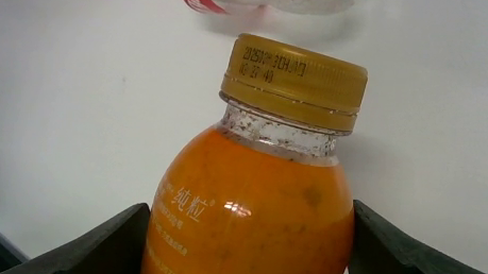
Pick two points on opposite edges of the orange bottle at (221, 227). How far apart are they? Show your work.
Actual span ≈ 5.6 cm
Endpoints: (152, 213), (349, 254)
Span in the image = √((349 − 152)² + (254 − 213)²) = 201 px
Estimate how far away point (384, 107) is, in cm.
20.6
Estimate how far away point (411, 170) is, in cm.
19.8
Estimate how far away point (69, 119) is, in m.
0.36
